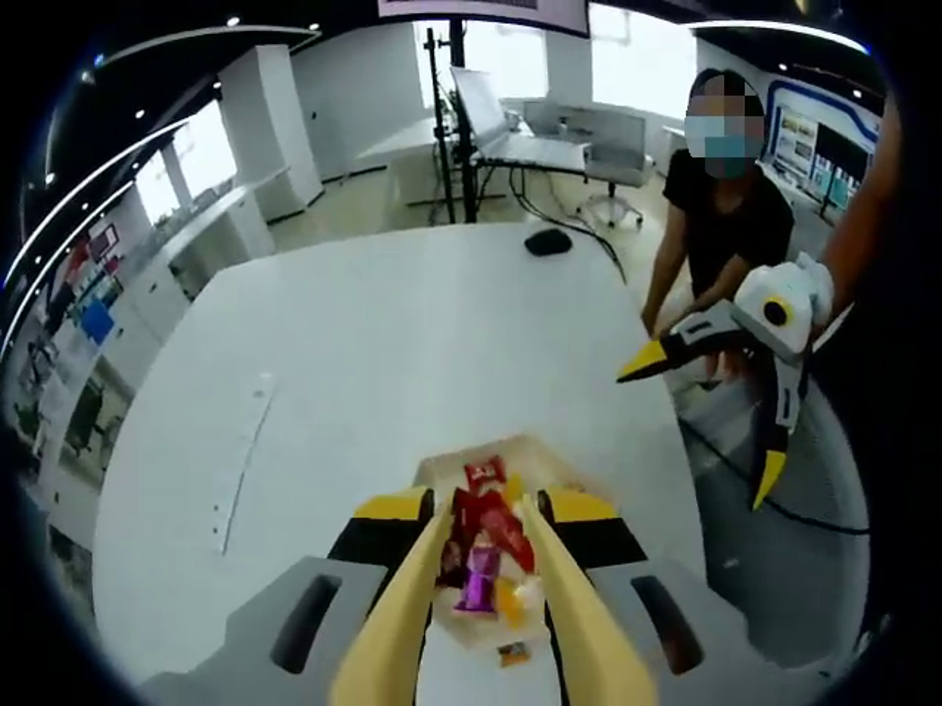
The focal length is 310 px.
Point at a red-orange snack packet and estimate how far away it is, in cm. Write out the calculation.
Pixel: (486, 477)
Endpoints: (468, 481), (504, 471)
Size in pixels = √((504 - 468)² + (481 - 471)²) = 37 px
Physical size ≈ 3.7 cm
Depth = focal length · physical size / size in pixels = 310 · 3.7 / 37 = 31.0 cm
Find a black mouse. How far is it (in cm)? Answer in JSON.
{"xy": [551, 241], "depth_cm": 57.4}
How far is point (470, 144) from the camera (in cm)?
73.7
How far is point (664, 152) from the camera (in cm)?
306.8
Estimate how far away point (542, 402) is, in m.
0.365
